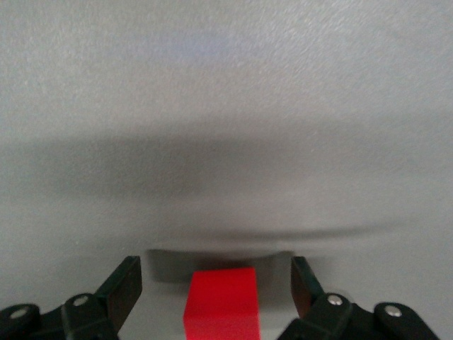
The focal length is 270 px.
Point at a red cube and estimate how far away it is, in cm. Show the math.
Location: (221, 305)
Edge pixels: (186, 303), (257, 303)
Span in the image = 257 - 186 = 71 px
True span: about 3.4 cm
Depth = focal length * true span / span in the image = 270 * 3.4 / 71 = 12.9 cm
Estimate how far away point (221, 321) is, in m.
0.12
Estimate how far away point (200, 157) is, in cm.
13.7
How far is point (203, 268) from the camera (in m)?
0.15
